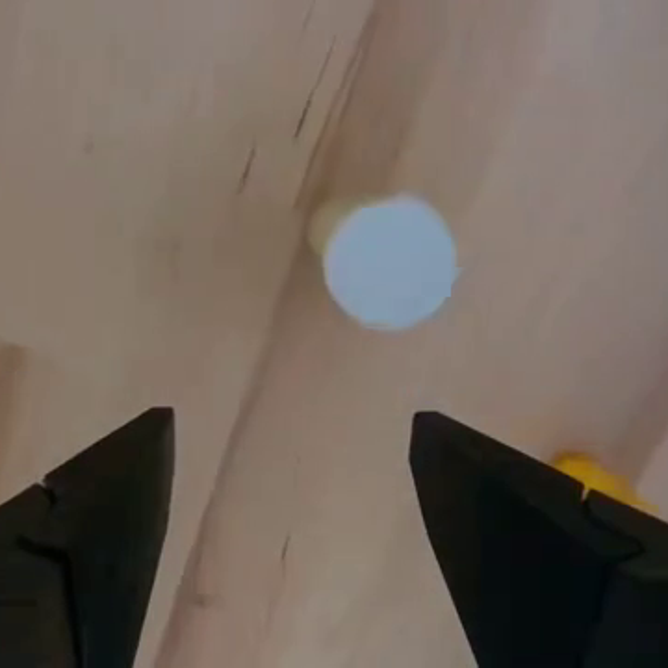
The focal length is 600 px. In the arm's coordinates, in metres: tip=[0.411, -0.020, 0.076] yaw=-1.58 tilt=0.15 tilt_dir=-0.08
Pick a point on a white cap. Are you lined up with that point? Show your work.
White cap: pixel (388, 253)
Where the gripper would land: (277, 348)
Offset right in the image: about 0.018 m
Offset up in the image: about 0.034 m
Image right, in the arm's axes = (cos(yaw), sin(yaw)) = (cos(-1.58), sin(-1.58)) = (-0.009, -1.000)
Image up, in the arm's axes = (-sin(yaw), cos(yaw)) = (1.000, -0.009)
Move = offset right * image right + offset up * image up = 0.018 * (-0.009, -1.000) + 0.034 * (1.000, -0.009) = (0.034, -0.018) m
Target = tip + move = (0.411, -0.020) + (0.034, -0.018) = (0.445, -0.038) m
Distance to move = sqrt(0.034^2 + (-0.018)^2) = 0.038 m
Lined up (within 0.02 m)? 0.038 >= 0.02, so no
